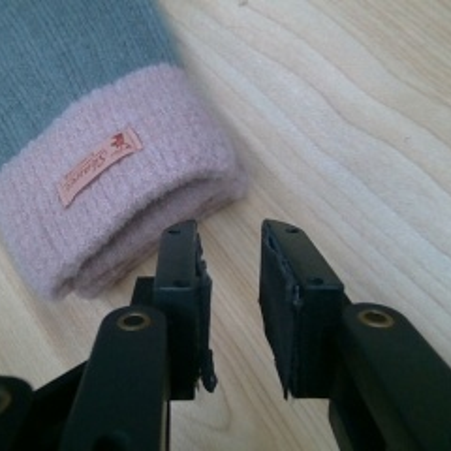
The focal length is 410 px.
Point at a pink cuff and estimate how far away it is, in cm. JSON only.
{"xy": [117, 217], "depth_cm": 12.3}
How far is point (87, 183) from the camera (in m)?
0.128
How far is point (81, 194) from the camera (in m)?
0.130
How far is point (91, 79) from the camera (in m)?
0.161
